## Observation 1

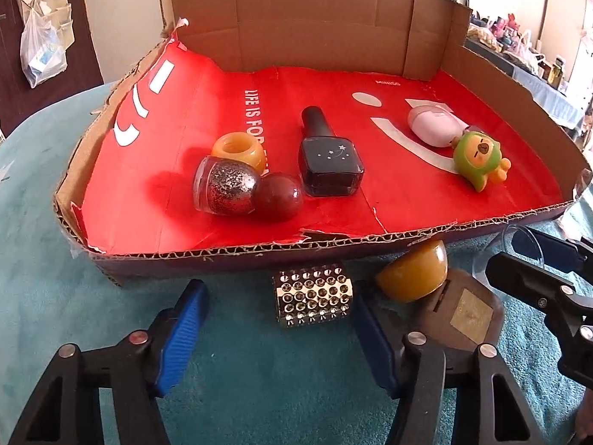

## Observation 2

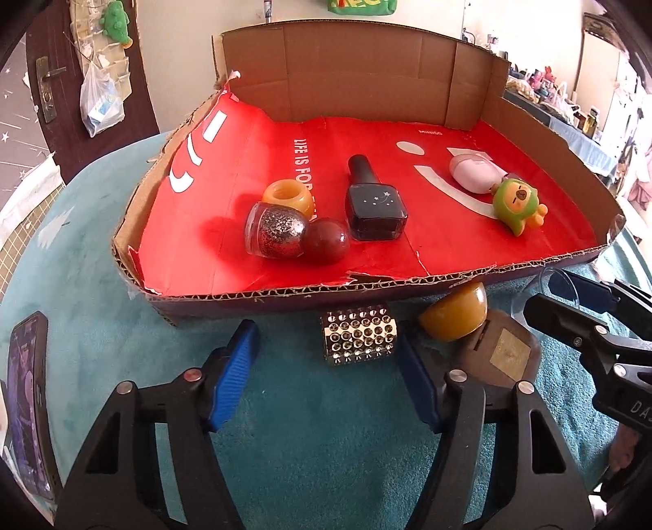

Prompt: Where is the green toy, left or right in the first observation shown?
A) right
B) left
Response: A

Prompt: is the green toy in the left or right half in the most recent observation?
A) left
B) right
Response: B

